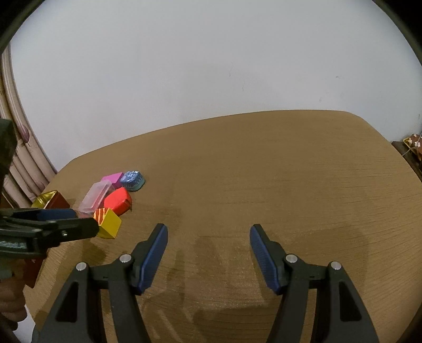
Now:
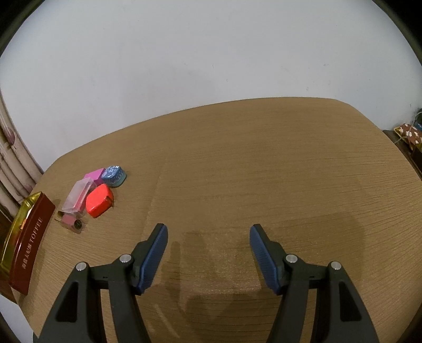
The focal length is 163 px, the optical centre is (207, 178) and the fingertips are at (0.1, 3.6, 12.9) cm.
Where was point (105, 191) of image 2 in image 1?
[124, 195]
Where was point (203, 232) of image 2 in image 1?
[213, 238]
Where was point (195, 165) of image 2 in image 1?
[210, 172]
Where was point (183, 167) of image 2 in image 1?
[199, 174]
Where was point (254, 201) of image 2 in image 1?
[265, 209]
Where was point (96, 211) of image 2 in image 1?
[113, 213]
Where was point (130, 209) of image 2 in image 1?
[148, 213]
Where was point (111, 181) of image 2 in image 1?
[130, 185]
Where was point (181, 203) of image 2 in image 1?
[196, 208]
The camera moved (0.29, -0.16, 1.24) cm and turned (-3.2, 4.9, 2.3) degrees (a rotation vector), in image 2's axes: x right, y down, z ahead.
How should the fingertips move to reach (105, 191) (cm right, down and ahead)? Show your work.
Match in image 1: (124, 195)
Lens distortion: too large to triangulate
Estimated depth ≈ 20.2 cm
Right of the camera ≈ -14.8 cm
Down from the camera ≈ 2.0 cm
Offset = (right, down, depth) − fingertips = (-14.8, 2.0, 20.2) − (0.1, 3.6, 12.9) = (-14.9, -1.6, 7.3) cm
If I closed now, would that point be between the fingertips? no
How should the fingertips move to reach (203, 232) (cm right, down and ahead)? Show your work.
Match in image 1: (213, 238)
Lens distortion: small
Without the rotation = (213, 238) rotated by (3.2, -4.9, -2.3) degrees = (201, 228)
Parallax in y = 228 − 232 = -4 px, too small to triangulate
Estimated depth ≈ 14.1 cm
Right of the camera ≈ -0.4 cm
Down from the camera ≈ 4.9 cm
Offset = (right, down, depth) − fingertips = (-0.4, 4.9, 14.1) − (0.1, 3.6, 12.9) = (-0.5, 1.3, 1.2) cm
If I closed now, would that point be between the fingertips? maybe
